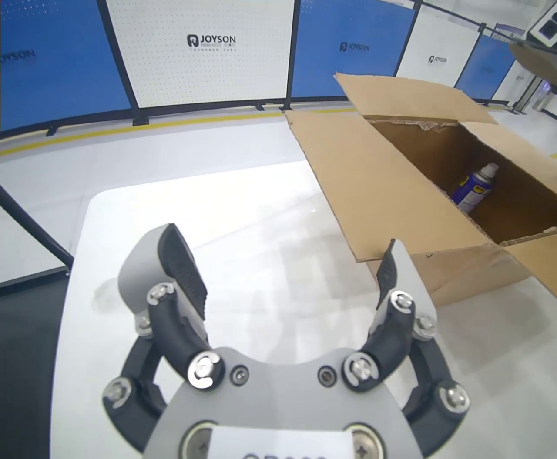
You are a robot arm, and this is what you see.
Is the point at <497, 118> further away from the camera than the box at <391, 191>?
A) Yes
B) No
A
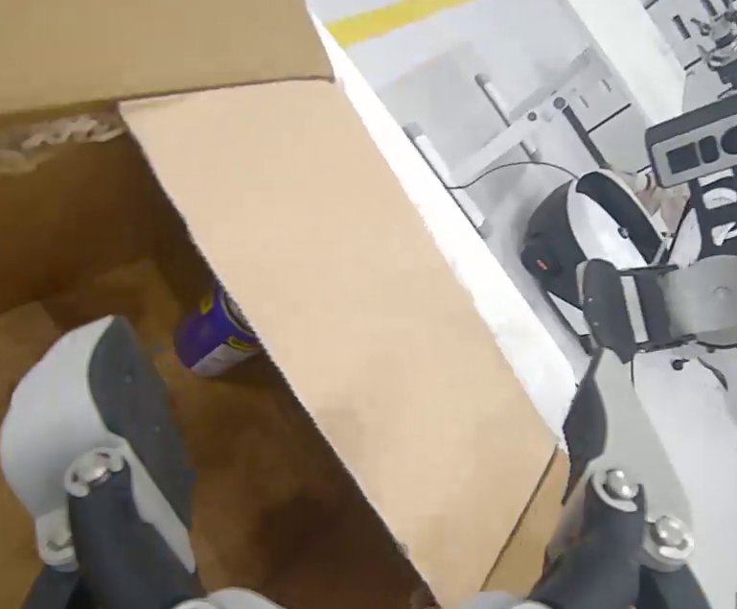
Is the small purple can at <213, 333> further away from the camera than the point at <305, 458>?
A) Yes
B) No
B
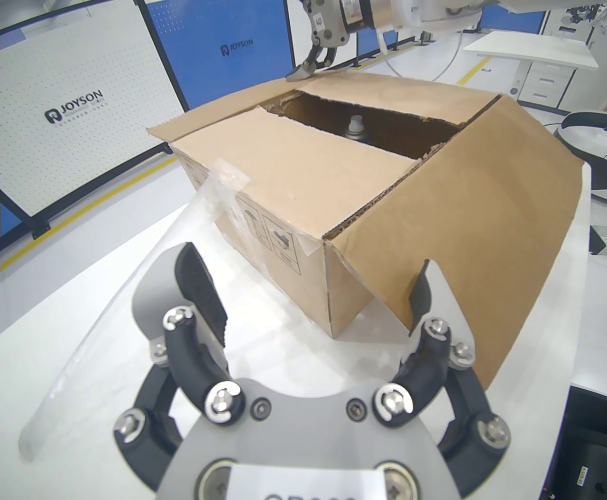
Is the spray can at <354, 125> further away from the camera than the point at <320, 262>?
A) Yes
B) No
A
